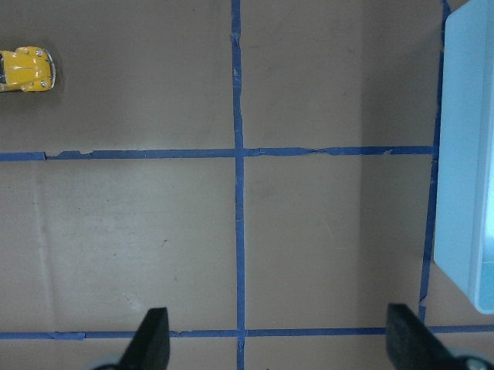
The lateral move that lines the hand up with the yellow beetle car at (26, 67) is 25 cm to the left.
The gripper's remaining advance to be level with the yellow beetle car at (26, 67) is 24 cm.
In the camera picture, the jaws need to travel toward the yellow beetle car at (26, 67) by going up.
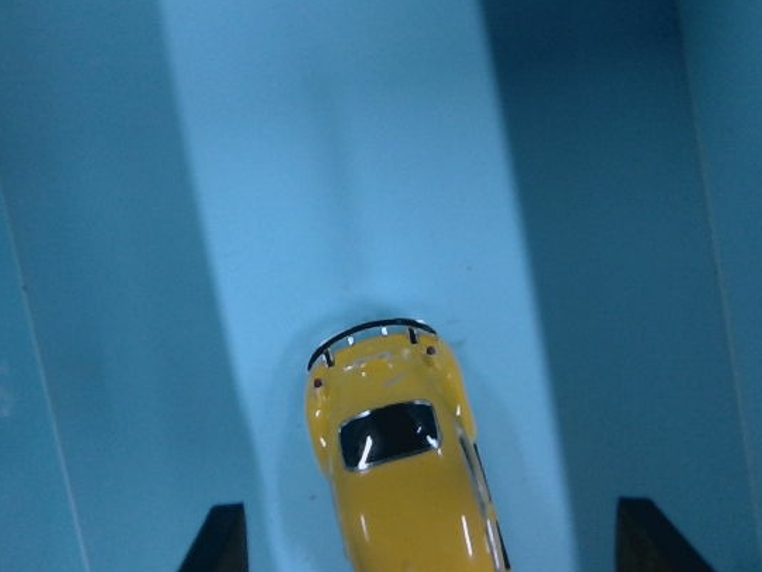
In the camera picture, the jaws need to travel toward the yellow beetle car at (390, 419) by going up.
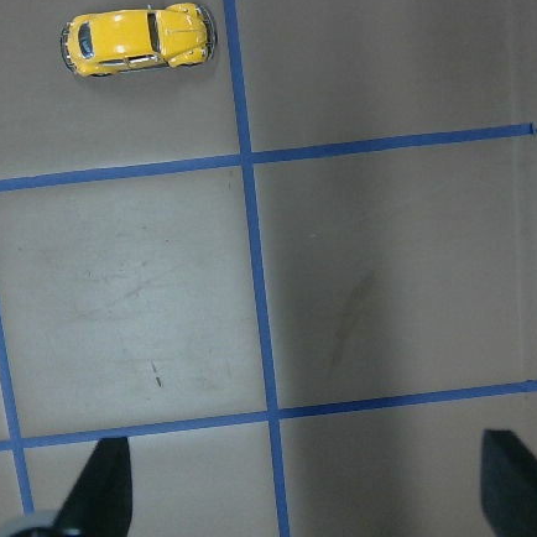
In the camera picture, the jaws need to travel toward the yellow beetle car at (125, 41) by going up.
